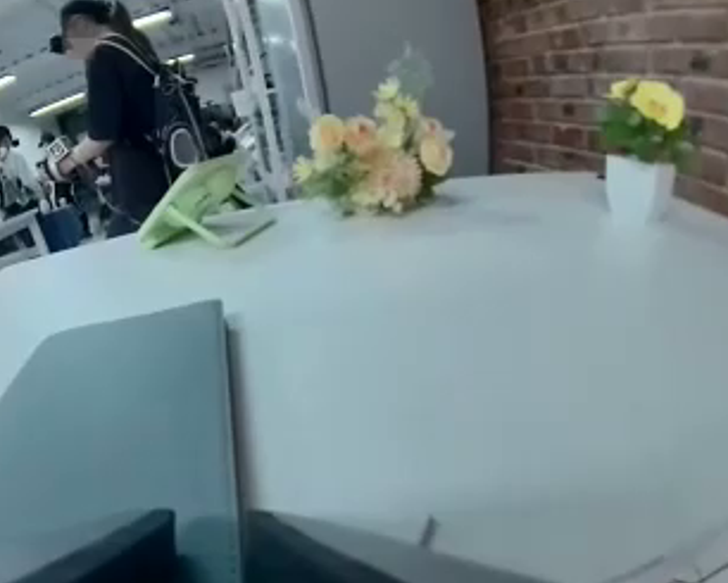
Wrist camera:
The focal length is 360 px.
From the viewpoint of this shot, is the surface at [493, 358] under 43 cm away? Write 1 for yes and 0 for no. 1
Range to the notebook near [115, 434], in centimetres? about 11.5 cm
What is the Euclidean distance between the notebook near [115, 434] and the surface at [91, 381], in centimetres? about 4.4 cm
